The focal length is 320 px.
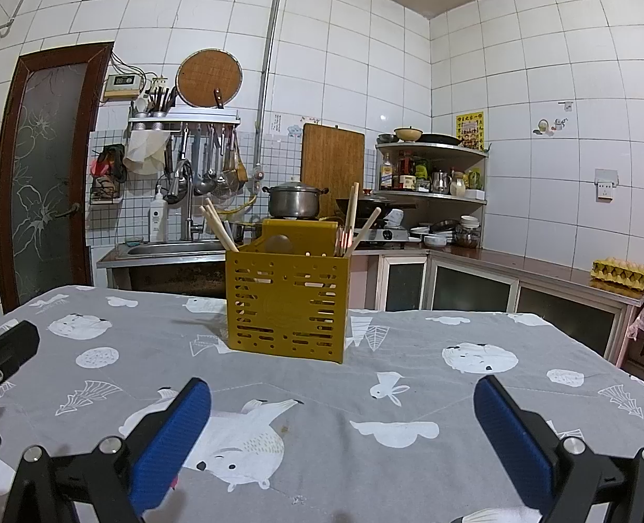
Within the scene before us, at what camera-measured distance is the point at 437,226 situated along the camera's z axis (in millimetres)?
2122

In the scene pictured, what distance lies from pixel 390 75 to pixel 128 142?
1.78m

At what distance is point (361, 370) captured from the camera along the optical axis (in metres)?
0.36

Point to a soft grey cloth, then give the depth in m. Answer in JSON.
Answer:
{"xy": [318, 463], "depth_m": 0.206}

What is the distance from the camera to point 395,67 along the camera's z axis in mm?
2031

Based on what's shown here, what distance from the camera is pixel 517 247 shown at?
1.71m

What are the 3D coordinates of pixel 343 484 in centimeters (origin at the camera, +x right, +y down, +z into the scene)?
(1.3, 15.4, 18.4)

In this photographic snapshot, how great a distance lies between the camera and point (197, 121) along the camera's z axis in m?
1.44

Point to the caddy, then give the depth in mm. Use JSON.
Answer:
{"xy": [287, 301], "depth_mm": 380}

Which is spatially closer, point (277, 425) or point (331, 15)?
point (277, 425)

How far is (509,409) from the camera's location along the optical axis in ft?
0.24

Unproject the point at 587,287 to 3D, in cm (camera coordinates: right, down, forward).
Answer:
(97.5, 7.5, 88.2)

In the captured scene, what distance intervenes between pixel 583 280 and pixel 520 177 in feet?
2.88

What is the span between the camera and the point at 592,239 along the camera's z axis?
4.106 ft

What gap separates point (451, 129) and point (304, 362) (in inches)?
89.12

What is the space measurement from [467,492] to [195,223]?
161.5cm

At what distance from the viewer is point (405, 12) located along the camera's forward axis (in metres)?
1.99

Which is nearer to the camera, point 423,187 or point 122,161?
point 122,161

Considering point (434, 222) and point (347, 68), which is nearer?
point (347, 68)
